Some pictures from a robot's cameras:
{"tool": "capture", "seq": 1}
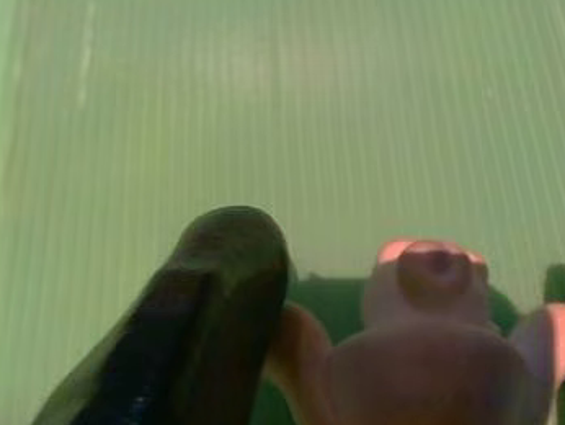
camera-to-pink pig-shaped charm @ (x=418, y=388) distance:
3.5 inches
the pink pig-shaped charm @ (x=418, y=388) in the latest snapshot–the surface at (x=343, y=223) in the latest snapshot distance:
1.6 inches
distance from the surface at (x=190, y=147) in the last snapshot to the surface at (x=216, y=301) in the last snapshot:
2.5 inches
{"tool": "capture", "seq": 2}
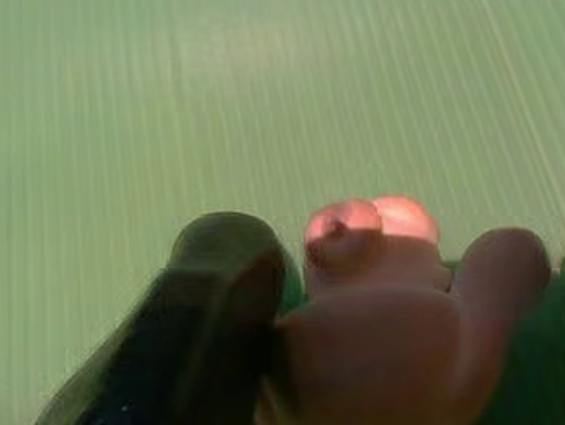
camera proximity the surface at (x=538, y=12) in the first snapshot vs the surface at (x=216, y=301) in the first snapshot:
the surface at (x=216, y=301) in the first snapshot
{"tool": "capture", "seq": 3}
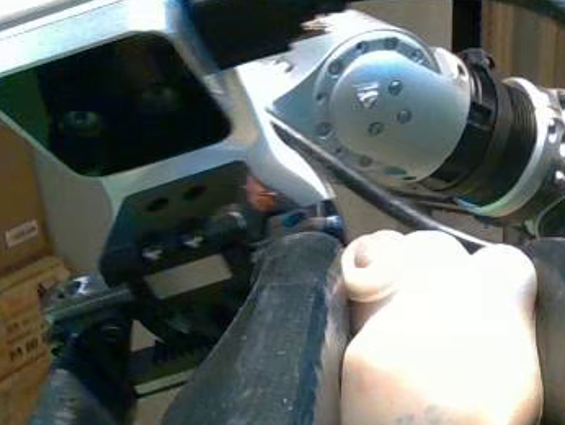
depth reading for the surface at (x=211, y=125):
6.0 inches
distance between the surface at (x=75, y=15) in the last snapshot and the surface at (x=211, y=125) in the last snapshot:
1.4 inches
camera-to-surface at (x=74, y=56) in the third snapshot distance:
5.2 inches
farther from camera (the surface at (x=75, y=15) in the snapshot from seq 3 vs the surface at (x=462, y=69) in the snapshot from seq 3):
the surface at (x=462, y=69) in the snapshot from seq 3
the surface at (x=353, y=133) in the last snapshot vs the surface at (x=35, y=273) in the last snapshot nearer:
the surface at (x=353, y=133) in the last snapshot
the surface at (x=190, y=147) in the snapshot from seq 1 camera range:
5.3 inches
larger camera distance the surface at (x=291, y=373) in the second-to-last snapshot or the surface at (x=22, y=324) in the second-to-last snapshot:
the surface at (x=22, y=324) in the second-to-last snapshot
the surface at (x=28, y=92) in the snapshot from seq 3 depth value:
5.4 inches
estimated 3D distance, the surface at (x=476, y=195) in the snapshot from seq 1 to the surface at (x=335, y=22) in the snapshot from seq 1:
1.9 inches
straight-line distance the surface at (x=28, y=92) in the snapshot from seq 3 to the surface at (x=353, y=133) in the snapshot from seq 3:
5.4 inches
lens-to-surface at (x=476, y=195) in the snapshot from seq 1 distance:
4.7 inches
